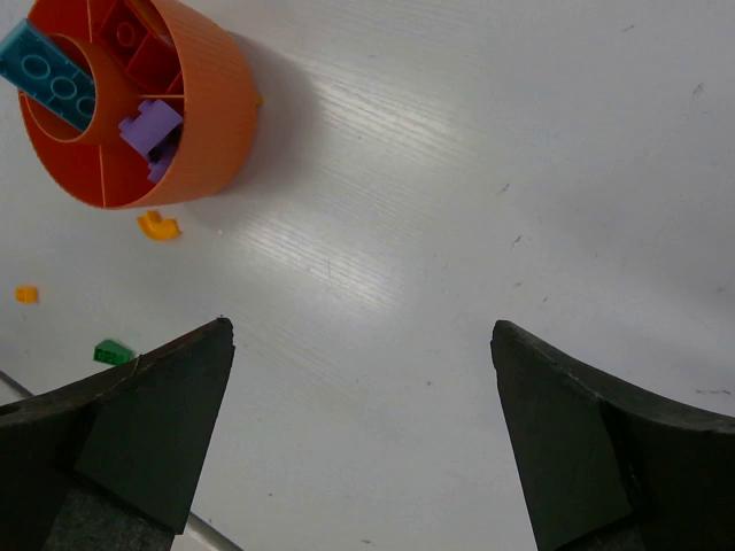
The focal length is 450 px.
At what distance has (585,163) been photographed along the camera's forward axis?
0.282 meters

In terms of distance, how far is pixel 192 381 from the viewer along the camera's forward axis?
11.9cm

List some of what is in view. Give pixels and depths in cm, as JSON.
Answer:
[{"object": "red brick", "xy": [129, 35], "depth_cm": 27.1}]

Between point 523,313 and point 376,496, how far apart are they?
195 millimetres

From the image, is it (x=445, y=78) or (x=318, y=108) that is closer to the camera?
(x=445, y=78)

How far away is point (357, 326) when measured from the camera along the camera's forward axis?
35.3cm

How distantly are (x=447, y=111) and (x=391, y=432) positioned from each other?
0.798 ft

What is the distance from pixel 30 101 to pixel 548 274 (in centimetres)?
34.6

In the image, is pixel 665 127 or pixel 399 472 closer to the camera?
pixel 665 127

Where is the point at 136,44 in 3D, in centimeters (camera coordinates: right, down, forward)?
(-14.4, -13.8, 26.9)

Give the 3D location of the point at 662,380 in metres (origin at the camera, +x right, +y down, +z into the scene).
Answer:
(0.182, 0.068, 0.285)

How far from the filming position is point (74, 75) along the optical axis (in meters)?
0.268

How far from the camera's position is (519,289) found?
30.7 cm

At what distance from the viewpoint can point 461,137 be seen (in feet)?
1.004

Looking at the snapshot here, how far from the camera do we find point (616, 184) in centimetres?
27.8

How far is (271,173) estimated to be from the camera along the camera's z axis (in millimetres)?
360

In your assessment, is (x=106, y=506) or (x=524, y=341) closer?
(x=106, y=506)

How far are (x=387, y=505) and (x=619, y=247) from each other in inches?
10.45
